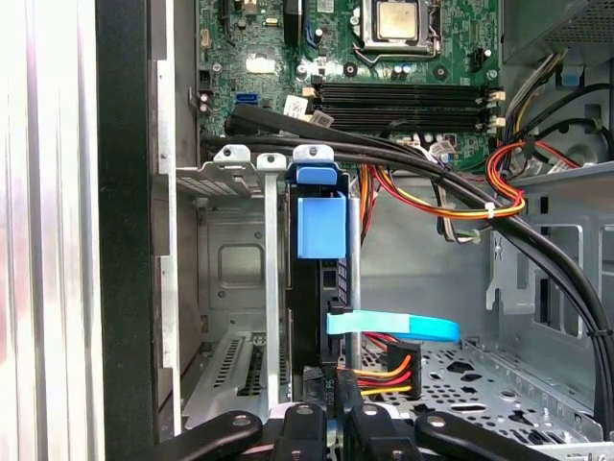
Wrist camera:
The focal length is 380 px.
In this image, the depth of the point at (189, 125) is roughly 278 millimeters.
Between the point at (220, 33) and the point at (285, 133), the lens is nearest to the point at (285, 133).
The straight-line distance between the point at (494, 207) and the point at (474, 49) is 159 millimeters.
